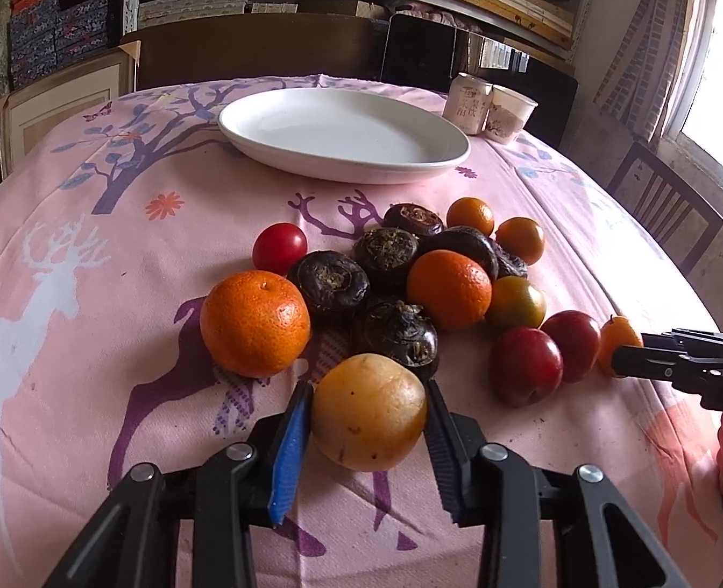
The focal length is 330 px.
**Question:** What is the depth value of the yellow-tan fruit at <370, 412> in centimetres?
**Answer:** 9.8cm

**Question:** Give me the depth of the small red tomato at <280, 248>. Answer in centimetres.
**Answer:** 16.8cm

**Question:** farther from camera: the spot at pixel <171, 408> or the white plate at <343, 135>?
**Answer:** the white plate at <343, 135>

**Question:** Let me know whether the large mandarin at <255, 323> is farther from the camera than 7cm.
**Answer:** yes

**Question:** How far is the greenish-orange fruit at <516, 305> from me, looking through this camera in centimetres?
**Answer:** 16.0cm

**Question:** Which is more close to camera, the spot at pixel <355, 156> or the spot at pixel <494, 122>?
**Answer:** the spot at pixel <355, 156>

**Question:** The spot at pixel <105, 219> further away than the spot at pixel <136, 460>?
**Answer:** yes

**Question:** How far is the spot at pixel <171, 408> to the small red tomato at <280, 248> in centimetres?
**Answer:** 9.6cm

